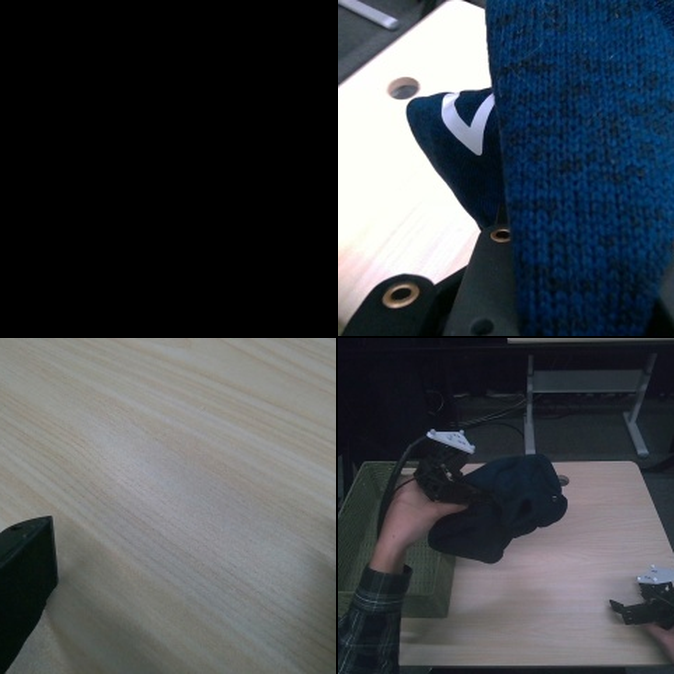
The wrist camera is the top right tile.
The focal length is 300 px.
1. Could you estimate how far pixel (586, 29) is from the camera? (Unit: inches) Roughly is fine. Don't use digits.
three inches
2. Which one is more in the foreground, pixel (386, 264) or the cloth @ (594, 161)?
the cloth @ (594, 161)
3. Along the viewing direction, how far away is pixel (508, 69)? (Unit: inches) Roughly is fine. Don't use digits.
three inches
